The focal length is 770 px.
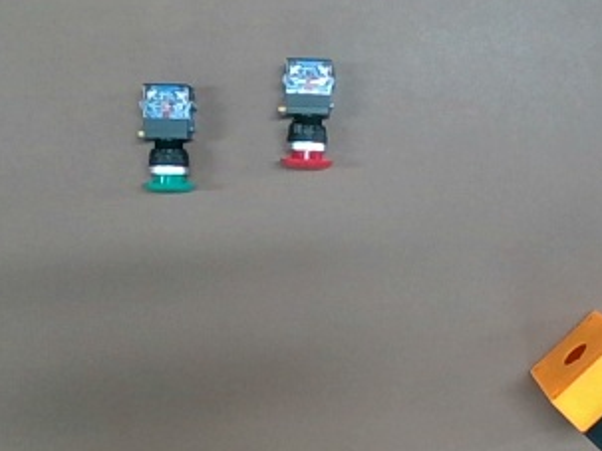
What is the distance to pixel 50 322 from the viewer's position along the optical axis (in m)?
0.629

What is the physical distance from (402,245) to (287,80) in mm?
153

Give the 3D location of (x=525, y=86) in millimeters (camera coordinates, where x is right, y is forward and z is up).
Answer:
(170, 576, 105)

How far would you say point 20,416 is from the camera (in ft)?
2.103

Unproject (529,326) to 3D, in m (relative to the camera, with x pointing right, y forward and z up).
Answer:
(0.182, 0.599, -0.081)

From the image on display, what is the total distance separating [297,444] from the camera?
2.056 feet

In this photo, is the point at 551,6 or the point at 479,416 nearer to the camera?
the point at 551,6

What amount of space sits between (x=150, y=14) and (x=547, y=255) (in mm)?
354

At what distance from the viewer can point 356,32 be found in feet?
1.907

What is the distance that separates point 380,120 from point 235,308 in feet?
0.613

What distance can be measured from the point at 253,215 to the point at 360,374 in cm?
15.4

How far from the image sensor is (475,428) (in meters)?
0.613

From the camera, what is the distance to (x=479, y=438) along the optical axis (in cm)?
61.5

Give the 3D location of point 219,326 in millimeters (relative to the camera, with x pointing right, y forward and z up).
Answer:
(-64, 618, -82)

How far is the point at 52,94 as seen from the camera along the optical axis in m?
0.605

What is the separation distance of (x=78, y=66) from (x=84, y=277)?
6.42 inches

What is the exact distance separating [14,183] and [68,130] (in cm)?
6.1

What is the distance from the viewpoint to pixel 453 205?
592mm

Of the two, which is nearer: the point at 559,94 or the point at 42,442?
the point at 559,94

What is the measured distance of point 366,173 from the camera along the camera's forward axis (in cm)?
59.4

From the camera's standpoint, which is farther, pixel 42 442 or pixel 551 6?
pixel 42 442
